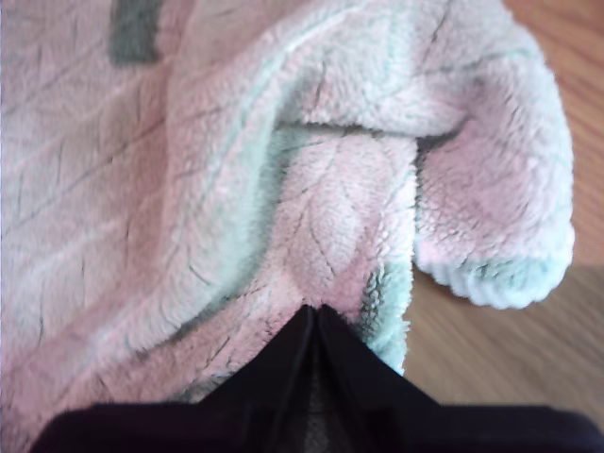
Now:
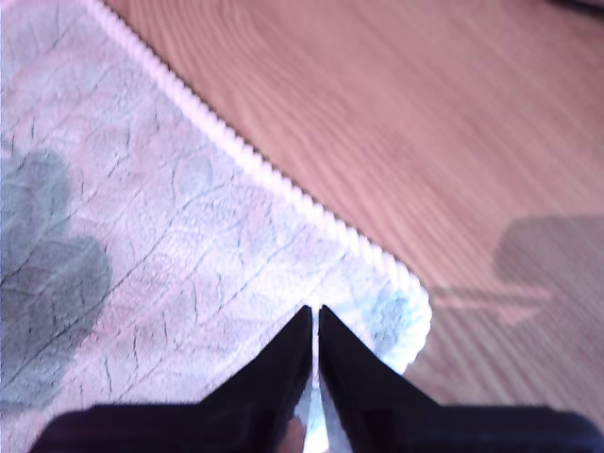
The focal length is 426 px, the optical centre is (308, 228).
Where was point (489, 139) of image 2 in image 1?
out of view
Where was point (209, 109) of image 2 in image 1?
out of view
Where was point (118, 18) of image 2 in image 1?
out of view
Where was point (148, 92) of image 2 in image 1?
out of view
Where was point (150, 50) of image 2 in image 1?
out of view
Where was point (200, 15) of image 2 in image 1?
out of view
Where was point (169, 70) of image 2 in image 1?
out of view
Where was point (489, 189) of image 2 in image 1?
out of view
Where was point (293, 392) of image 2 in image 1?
on the gripper
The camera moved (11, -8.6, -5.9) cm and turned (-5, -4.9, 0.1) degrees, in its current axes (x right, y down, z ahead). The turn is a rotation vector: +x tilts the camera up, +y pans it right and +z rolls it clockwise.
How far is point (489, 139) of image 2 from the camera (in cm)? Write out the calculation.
Same point in image 1: out of view, so can't triangulate
Depth by eye ≈ 17.2 cm
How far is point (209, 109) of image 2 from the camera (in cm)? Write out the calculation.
Same point in image 1: out of view, so can't triangulate
Depth by eye ≈ 20.2 cm
